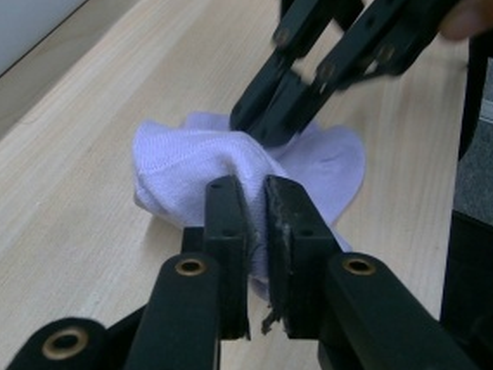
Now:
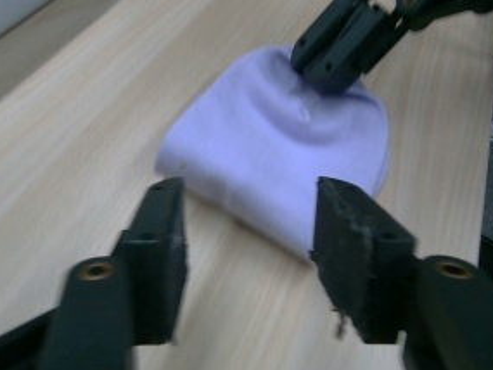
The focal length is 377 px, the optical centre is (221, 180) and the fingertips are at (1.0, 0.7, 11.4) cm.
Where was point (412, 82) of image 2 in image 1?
[383, 98]
